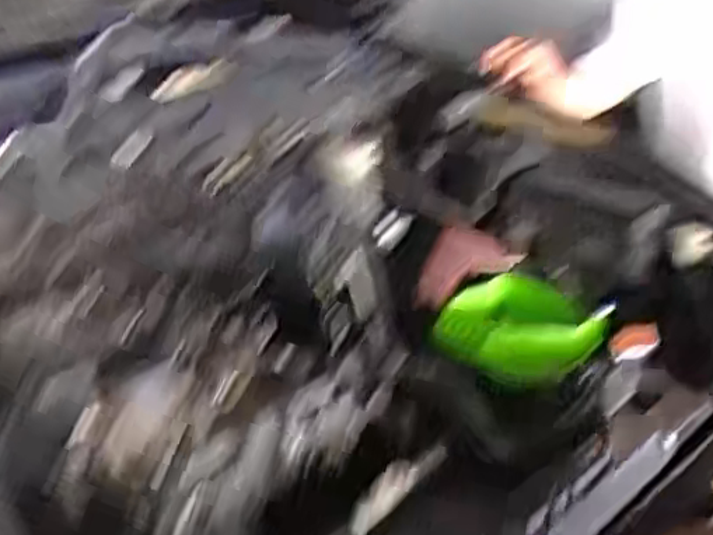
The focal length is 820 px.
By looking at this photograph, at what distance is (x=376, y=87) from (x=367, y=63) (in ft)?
0.256

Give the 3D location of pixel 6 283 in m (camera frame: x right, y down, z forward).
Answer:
(-0.438, 0.020, 1.033)

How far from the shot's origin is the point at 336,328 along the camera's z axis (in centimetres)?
112.9

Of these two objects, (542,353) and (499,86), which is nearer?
(542,353)

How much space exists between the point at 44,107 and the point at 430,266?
611 millimetres

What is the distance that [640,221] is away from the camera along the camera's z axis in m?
1.199

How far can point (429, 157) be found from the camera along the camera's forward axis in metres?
1.296

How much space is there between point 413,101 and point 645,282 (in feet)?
1.468

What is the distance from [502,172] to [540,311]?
10.23 inches

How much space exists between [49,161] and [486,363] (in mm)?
647

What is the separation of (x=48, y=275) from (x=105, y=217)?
0.590 feet

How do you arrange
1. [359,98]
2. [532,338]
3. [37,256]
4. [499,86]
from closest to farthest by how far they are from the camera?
[37,256] < [532,338] < [499,86] < [359,98]

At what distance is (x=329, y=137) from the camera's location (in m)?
1.322

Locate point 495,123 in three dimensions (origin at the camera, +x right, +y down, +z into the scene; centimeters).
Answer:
(22.3, -23.0, 130.2)

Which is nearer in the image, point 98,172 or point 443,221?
point 98,172

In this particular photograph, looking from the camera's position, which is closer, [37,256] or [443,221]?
[37,256]

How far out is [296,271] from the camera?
1.234m

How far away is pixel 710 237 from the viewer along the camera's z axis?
1124 mm

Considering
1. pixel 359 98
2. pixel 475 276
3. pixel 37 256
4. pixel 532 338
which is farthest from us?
pixel 359 98

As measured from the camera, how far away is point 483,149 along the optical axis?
1315 millimetres

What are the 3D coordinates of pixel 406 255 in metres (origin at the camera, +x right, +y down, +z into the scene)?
(0.084, -0.020, 1.344)

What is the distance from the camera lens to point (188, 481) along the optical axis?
30.02 inches

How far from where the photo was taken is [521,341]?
44.99 inches
